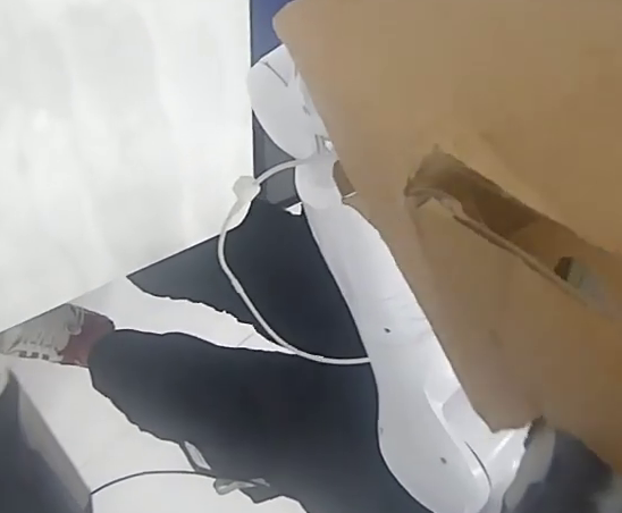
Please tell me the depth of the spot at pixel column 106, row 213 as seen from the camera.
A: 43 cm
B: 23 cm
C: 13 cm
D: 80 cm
A
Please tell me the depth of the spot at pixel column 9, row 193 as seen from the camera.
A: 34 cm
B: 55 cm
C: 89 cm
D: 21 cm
A
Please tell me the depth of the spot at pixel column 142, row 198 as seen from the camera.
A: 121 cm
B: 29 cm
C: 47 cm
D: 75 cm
C
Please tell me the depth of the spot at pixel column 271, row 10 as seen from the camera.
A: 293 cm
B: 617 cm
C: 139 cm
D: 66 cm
D
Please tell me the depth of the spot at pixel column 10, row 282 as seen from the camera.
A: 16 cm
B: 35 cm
B
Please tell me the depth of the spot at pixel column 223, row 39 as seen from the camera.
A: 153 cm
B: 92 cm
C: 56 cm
C
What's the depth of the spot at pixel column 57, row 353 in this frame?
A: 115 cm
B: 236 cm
A
